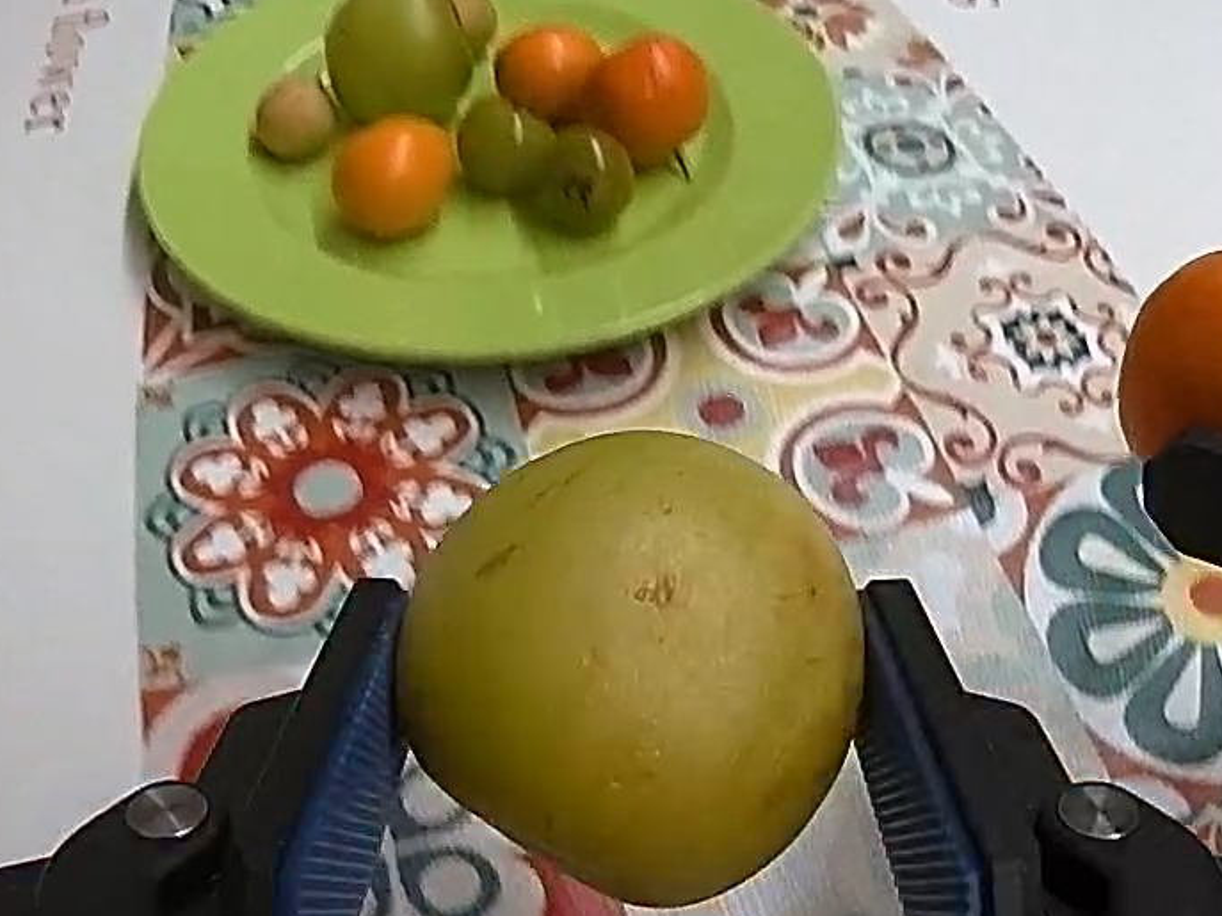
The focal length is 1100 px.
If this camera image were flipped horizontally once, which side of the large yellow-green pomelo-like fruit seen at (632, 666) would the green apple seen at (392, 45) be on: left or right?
Right.

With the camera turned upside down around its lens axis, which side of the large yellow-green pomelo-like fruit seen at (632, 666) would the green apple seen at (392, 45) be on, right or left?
Right.

